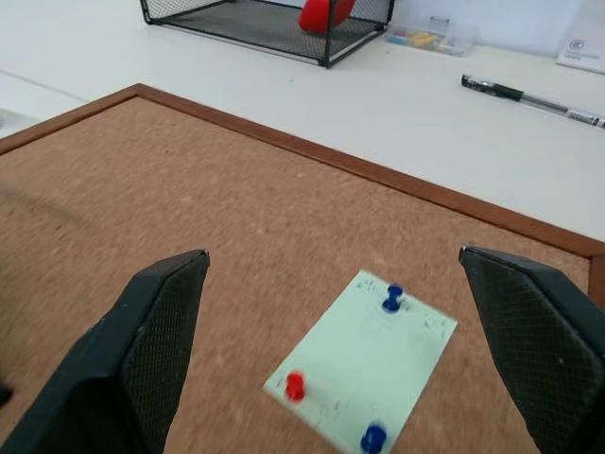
Need depth of the spot at (447,200) from the camera. Give it in centimetres.
Approximately 22.8cm
Need depth of the spot at (301,127) from the camera. Give it in centimetres.
Approximately 31.0cm
Need depth of the green note at pixel (361,372) from the camera. Give it in centimetres.
Approximately 14.9cm
Need depth of the spot at (509,88) from the camera. Give it in centimetres.
Approximately 36.8cm
Need depth of the spot at (505,310) from the camera. Give it in centimetres.
Approximately 8.2cm
Need depth of the spot at (141,433) from the camera. Give it in centimetres.
Approximately 6.1cm
Need depth of the spot at (341,185) from the camera. Give it in centimetres.
Approximately 23.9cm
